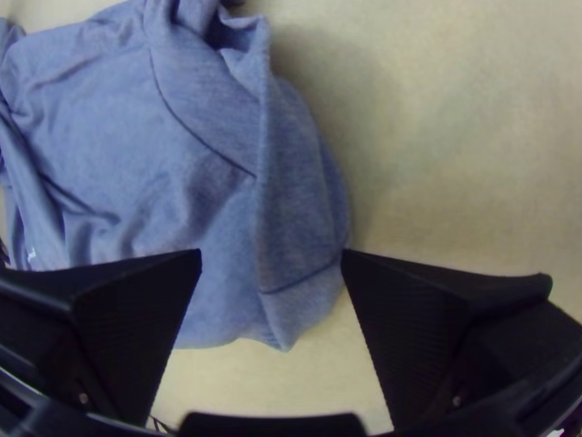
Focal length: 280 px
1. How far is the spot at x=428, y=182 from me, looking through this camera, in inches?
4.8
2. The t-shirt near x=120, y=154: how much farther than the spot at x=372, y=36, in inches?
2.0
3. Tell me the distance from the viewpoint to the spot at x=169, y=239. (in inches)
5.6
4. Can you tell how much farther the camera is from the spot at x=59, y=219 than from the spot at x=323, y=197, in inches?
2.2
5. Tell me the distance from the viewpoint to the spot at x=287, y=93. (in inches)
4.0
